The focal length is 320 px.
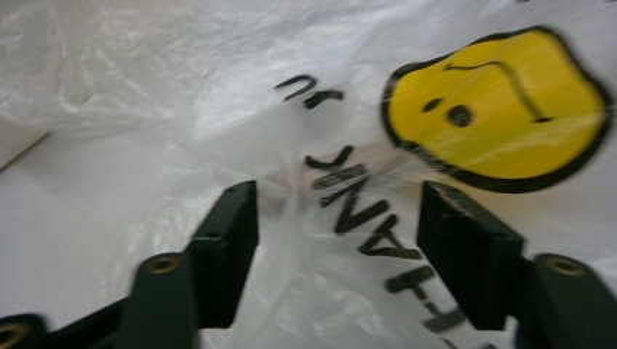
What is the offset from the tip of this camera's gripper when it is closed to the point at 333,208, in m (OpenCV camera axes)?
(0.004, 0.011, 0.045)

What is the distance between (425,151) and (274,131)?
8.8 centimetres

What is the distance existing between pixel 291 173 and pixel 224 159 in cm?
4.5

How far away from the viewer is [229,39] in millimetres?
255

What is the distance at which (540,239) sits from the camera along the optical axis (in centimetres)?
13.4

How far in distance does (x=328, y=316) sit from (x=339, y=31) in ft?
0.655

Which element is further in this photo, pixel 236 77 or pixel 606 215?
pixel 236 77

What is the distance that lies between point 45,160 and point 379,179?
0.217 meters

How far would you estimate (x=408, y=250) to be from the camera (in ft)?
0.463

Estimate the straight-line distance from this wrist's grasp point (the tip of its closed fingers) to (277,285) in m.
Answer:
0.058

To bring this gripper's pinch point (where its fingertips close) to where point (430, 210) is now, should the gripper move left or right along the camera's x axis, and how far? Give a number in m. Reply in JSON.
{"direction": "right", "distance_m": 0.026}

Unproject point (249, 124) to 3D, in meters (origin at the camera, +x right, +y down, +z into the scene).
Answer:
(-0.037, -0.032, 0.201)

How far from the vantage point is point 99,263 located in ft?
0.534

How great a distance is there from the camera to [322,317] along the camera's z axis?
13.2cm

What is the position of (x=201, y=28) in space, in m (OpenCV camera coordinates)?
(-0.092, -0.126, 0.271)

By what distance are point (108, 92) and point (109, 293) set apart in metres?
0.157

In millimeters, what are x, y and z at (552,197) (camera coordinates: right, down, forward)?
(111, 10, 142)

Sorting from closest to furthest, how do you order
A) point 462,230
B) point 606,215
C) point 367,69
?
1. point 462,230
2. point 606,215
3. point 367,69

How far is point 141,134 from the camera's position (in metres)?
0.211

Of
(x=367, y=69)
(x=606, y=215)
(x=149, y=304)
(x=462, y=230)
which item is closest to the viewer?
(x=149, y=304)

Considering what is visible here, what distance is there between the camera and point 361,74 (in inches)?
8.18

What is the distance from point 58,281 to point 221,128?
119 millimetres

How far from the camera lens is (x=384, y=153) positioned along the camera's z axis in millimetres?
168

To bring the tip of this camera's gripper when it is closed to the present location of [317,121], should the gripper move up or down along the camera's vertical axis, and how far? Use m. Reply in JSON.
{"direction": "up", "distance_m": 0.038}

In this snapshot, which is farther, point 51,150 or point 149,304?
point 51,150

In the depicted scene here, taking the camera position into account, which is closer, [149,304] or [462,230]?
[149,304]

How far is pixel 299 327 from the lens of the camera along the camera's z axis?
132 millimetres
